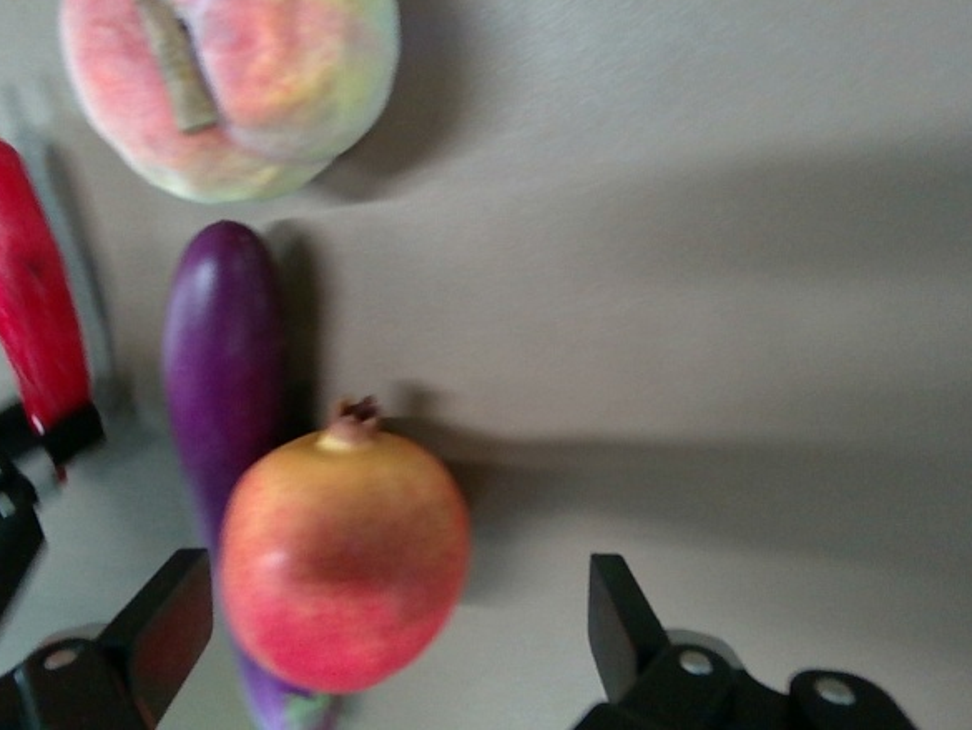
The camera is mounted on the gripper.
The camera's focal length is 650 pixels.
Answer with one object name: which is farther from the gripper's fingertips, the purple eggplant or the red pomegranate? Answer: purple eggplant
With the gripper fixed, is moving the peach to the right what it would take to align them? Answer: yep
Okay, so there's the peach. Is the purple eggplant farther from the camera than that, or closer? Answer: farther
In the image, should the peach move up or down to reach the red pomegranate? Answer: down
